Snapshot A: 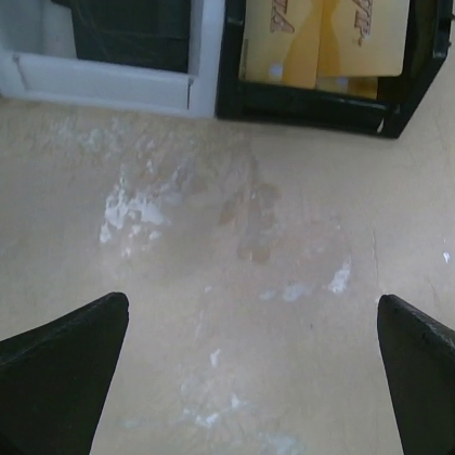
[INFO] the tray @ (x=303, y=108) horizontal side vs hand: right
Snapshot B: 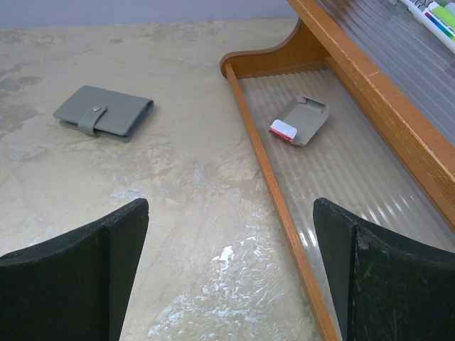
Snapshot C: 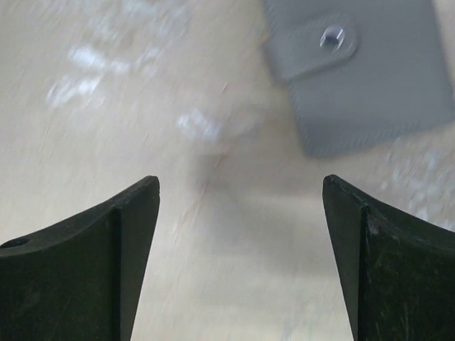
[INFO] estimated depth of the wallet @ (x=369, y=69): 6.5in
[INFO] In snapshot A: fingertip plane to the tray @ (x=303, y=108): 5.8in
